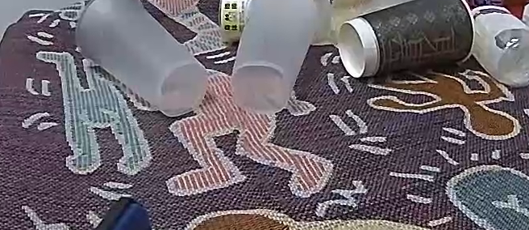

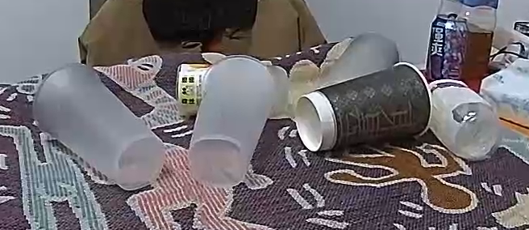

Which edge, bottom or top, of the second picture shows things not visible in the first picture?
top
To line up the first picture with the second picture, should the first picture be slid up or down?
down
